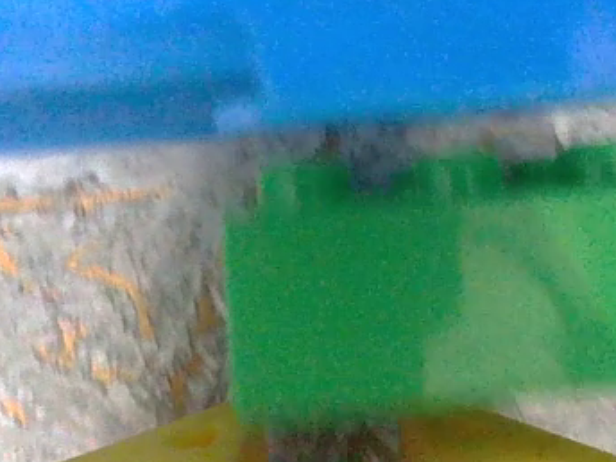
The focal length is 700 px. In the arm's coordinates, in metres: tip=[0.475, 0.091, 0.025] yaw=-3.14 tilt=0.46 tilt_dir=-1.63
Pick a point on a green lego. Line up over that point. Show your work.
Green lego: at (482, 282)
Going straight down, the gripper lands at: (335, 420)
Gap right in the image ≈ 0.012 m
Gap up in the image ≈ 0.025 m
Image right, in the arm's axes = (cos(yaw), sin(yaw)) = (cos(-3.14), sin(-3.14)) = (-1.000, -0.002)
Image up, in the arm's axes = (-sin(yaw), cos(yaw)) = (0.002, -1.000)
Move = gap right × image right + gap up × image up = 0.012 × (-1.000, -0.002) + 0.025 × (0.002, -1.000) = (-0.012, -0.025) m
New position = tip + move = (0.475, 0.091) + (-0.012, -0.025) = (0.463, 0.066) m
Length of the move = √((-0.012)² + (-0.025)²) = 0.028 m
Lined up already (within 0.02 m)? 0.028 ≥ 0.02, so no
